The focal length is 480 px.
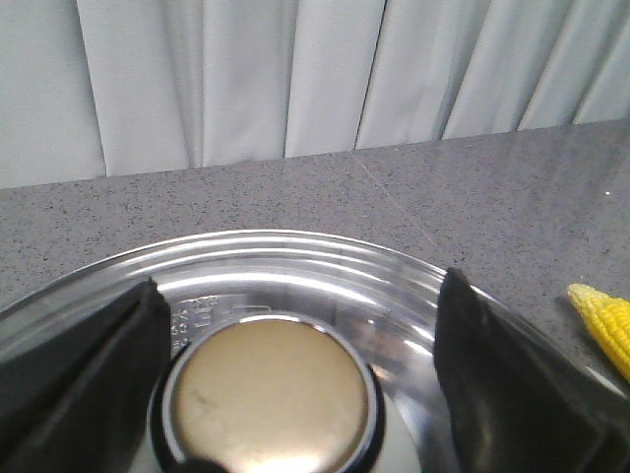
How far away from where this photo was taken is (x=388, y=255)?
21.6 cm

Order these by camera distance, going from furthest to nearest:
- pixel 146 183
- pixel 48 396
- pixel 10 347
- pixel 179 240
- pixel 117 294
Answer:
pixel 146 183
pixel 179 240
pixel 117 294
pixel 10 347
pixel 48 396

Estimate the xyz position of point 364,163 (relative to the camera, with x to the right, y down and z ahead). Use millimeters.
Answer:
(58, -61, 568)

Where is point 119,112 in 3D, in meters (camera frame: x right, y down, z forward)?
(-0.178, -0.092, 0.441)

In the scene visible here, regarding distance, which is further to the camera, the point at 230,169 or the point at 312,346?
the point at 230,169

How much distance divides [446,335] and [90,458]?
7.2cm

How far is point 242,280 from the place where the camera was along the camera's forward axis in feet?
0.70

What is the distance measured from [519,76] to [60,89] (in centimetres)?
53.1

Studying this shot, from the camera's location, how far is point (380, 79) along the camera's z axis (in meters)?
0.54

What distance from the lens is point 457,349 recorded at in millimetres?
102

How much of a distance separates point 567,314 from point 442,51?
0.31 m

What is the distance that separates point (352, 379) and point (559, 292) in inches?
15.19

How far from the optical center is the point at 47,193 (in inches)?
17.65

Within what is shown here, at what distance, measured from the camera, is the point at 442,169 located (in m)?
0.57

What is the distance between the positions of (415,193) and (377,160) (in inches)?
2.93

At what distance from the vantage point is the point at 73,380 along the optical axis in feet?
0.24

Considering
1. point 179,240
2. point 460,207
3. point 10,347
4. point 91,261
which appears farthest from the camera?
point 460,207

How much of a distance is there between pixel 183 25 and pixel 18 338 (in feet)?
1.09

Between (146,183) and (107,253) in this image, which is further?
(146,183)

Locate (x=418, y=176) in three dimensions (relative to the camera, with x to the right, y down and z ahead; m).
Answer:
(0.118, -0.043, 0.555)

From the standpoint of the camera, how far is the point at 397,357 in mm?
207

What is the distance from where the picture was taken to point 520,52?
603 millimetres

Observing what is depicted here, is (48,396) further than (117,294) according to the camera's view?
No
